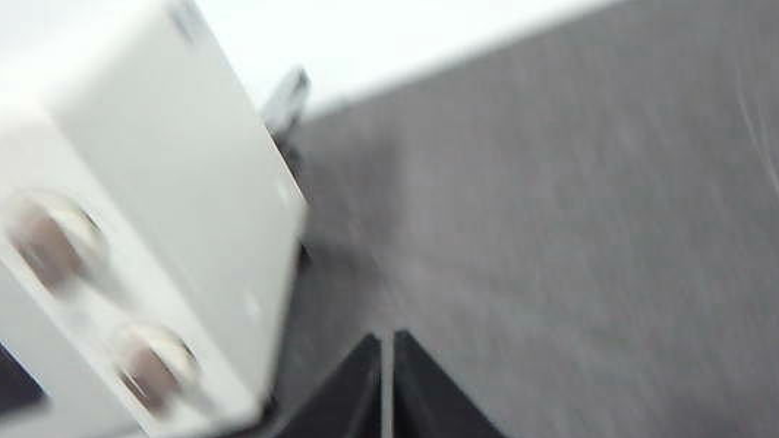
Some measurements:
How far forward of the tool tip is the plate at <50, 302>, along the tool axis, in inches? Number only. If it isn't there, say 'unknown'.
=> unknown
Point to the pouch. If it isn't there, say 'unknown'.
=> unknown
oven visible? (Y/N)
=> Y
